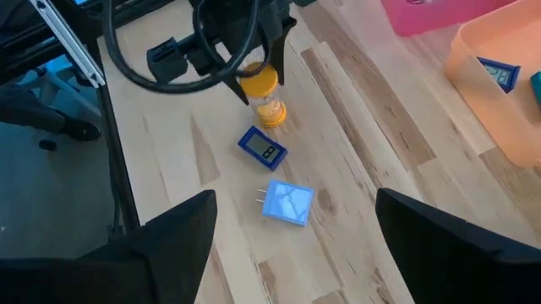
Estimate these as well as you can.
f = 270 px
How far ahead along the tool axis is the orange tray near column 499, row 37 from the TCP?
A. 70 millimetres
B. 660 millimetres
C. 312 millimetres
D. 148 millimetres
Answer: C. 312 millimetres
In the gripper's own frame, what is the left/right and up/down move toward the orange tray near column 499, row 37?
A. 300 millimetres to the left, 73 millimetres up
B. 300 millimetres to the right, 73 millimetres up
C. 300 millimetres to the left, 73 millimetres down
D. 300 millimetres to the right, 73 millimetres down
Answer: B. 300 millimetres to the right, 73 millimetres up
